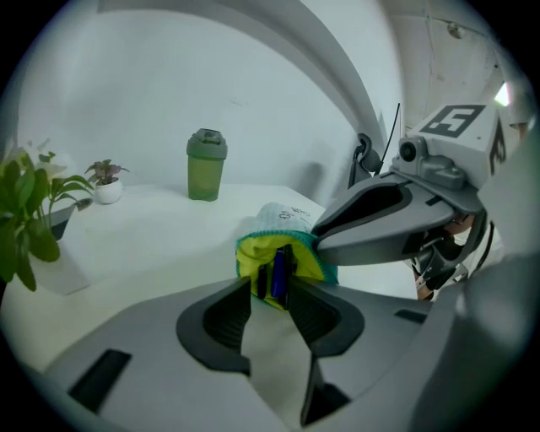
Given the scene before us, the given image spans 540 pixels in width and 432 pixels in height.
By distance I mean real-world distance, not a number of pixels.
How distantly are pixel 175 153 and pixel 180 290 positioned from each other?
42.5 cm

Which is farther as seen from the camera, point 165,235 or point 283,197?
point 283,197

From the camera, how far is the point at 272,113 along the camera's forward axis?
45.3 centimetres

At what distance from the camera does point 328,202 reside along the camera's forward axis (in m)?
1.192

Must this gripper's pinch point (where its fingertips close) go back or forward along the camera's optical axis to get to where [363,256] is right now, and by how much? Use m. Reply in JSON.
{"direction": "back", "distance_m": 0.038}

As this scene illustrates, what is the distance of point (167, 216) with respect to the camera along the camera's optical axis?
19.5 cm

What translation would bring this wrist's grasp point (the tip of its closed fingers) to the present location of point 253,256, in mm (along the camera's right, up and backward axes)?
(-23, 14, -6)

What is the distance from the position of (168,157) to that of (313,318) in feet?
1.690

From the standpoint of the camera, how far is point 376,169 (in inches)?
26.09

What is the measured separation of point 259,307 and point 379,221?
13.2 cm

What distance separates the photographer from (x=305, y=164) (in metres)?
0.732

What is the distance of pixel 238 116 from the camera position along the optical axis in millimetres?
392

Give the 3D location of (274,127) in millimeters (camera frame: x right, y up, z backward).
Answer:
(22, 386, -496)

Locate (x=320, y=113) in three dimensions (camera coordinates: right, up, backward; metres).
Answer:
(0.286, 0.578, -0.579)

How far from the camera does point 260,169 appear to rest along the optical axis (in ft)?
1.884

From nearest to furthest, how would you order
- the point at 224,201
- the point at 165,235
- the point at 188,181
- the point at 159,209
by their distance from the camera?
1. the point at 165,235
2. the point at 159,209
3. the point at 188,181
4. the point at 224,201

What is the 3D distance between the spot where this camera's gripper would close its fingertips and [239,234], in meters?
0.120

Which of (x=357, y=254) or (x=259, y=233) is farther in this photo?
(x=259, y=233)

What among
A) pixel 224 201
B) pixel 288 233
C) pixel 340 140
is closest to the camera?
pixel 288 233

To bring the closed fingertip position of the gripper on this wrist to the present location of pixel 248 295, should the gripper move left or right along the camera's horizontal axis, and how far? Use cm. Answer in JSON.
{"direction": "left", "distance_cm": 2.6}

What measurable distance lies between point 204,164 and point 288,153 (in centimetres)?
49.7

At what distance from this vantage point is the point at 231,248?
18.1 centimetres

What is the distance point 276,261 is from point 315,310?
58mm

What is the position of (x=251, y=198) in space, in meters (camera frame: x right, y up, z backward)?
(-0.054, 0.049, -0.367)

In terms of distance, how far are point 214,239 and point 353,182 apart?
1.967 ft

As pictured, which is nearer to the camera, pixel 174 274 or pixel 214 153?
pixel 174 274

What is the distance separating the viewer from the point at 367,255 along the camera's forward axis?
0.070 metres
